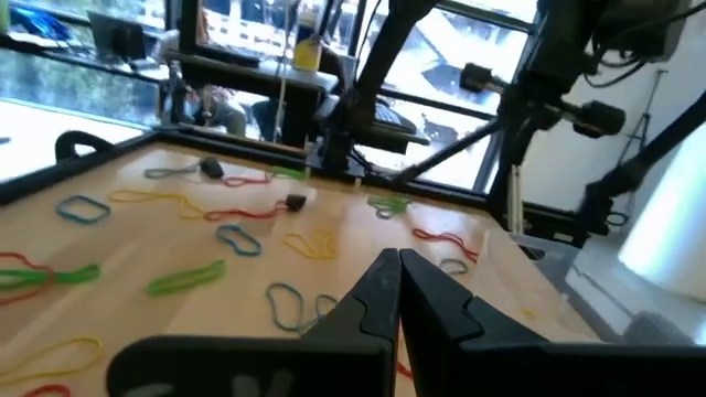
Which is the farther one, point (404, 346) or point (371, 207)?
point (371, 207)

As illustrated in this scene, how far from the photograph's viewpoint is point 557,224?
0.803 m

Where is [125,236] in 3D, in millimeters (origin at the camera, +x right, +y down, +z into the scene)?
(-259, 38, 397)

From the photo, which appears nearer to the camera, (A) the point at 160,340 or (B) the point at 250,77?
(A) the point at 160,340

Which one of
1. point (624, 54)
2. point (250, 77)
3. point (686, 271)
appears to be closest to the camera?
point (624, 54)

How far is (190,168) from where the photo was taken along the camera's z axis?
2.063ft

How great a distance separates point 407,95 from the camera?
3298 mm

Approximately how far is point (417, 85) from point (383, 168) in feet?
8.892

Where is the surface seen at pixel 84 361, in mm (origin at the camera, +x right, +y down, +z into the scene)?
(-193, 112, 251)

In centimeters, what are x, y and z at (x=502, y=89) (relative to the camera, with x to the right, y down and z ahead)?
(17.7, -13.7, 43.1)

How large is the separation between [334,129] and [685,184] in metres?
3.320

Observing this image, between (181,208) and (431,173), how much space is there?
0.538 metres

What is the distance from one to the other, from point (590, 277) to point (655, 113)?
2974 millimetres

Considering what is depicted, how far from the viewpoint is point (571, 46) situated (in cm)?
39.0

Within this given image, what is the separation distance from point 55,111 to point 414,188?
3836 mm

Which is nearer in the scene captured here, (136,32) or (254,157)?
(254,157)

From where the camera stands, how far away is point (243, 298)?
349 millimetres

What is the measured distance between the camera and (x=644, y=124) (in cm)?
277.6

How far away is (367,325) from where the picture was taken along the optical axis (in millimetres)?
61

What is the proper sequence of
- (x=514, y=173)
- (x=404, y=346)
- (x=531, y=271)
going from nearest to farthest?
1. (x=404, y=346)
2. (x=531, y=271)
3. (x=514, y=173)

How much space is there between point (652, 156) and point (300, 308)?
2.591 ft

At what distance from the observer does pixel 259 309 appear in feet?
1.115

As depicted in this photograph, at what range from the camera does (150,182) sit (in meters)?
0.536
